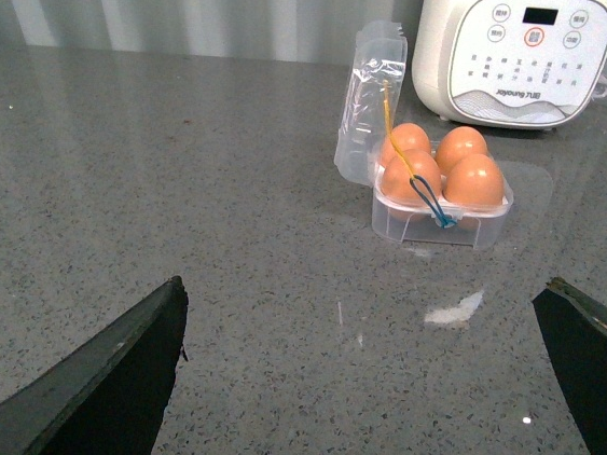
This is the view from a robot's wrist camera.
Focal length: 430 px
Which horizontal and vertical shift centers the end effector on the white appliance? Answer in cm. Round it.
right by 18, up by 2

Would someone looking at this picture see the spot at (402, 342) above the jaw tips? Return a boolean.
false

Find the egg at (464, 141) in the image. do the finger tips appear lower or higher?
lower

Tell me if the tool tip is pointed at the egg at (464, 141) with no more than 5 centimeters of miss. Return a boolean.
false

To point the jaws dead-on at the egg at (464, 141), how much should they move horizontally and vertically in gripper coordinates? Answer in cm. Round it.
right by 10, down by 6

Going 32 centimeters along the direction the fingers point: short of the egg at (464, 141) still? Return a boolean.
false

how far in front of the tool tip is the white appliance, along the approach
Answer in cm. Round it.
37

